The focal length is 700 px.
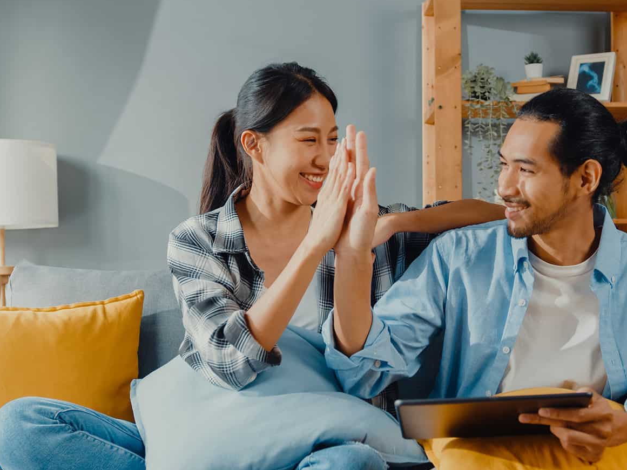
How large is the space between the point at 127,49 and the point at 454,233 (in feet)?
7.57

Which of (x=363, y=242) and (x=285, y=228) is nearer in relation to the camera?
(x=363, y=242)

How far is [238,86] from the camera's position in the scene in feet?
10.9

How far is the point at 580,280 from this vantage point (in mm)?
1423

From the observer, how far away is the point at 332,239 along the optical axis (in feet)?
4.41

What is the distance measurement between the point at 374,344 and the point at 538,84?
2.17 m

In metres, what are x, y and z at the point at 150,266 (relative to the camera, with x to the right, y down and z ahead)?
(-0.76, 0.15, 3.34)

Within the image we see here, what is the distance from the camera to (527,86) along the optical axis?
3.13 m

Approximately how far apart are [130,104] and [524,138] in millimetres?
2324

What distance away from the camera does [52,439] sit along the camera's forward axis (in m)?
1.27

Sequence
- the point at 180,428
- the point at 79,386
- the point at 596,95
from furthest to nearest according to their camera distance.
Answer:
1. the point at 596,95
2. the point at 79,386
3. the point at 180,428

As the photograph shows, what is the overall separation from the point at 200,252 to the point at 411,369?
0.54m

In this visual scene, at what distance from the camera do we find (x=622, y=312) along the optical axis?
136cm

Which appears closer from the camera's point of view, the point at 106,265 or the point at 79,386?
the point at 79,386

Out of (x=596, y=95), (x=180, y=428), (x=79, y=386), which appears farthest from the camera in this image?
(x=596, y=95)

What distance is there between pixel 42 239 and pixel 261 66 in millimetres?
1289

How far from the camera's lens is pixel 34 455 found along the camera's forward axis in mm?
1256

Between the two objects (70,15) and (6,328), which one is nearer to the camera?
(6,328)

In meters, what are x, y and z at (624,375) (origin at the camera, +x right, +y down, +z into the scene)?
(0.61, 0.28, 1.32)

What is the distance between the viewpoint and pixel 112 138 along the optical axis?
3.32 meters

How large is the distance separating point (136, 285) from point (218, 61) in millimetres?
1806

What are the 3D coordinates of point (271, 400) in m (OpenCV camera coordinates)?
(-0.07, 0.30, 1.27)

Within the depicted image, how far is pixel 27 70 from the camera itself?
3307mm
